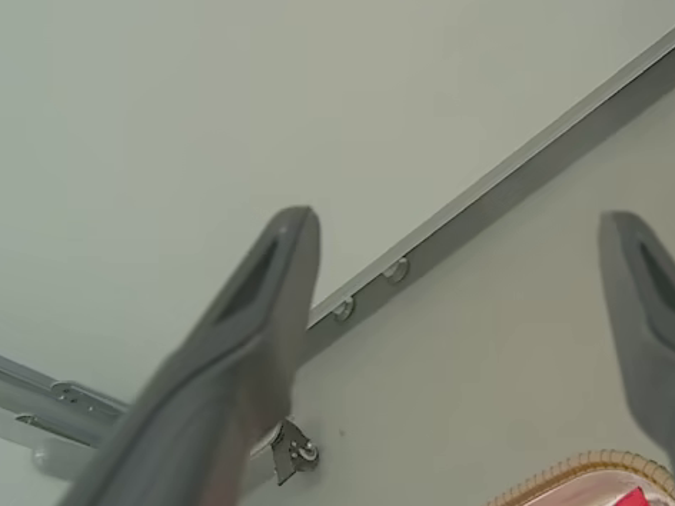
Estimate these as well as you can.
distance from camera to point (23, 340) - 0.912 m.
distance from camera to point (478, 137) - 0.730 m.
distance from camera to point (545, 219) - 0.766 m.
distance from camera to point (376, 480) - 0.782 m.
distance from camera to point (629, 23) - 0.642 m.
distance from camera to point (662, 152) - 0.681 m.
